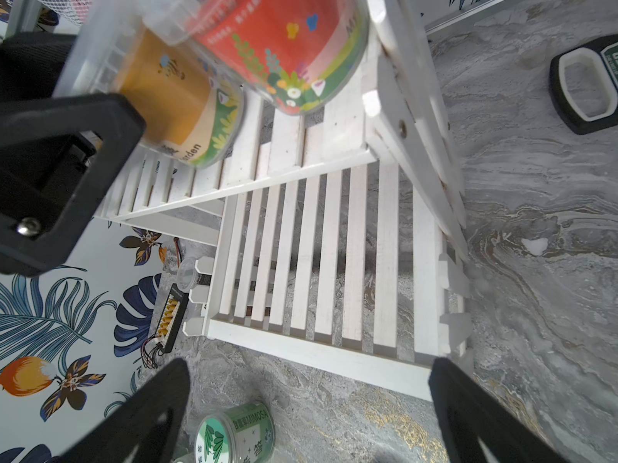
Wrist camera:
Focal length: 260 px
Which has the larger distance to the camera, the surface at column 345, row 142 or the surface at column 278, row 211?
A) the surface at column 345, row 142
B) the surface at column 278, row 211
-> B) the surface at column 278, row 211
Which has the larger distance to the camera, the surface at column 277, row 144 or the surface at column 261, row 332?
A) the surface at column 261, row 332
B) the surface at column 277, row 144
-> A) the surface at column 261, row 332
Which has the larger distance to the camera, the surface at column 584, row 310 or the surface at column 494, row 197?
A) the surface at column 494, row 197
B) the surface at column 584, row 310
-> A) the surface at column 494, row 197
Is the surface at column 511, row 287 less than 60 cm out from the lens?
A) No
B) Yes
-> B) Yes
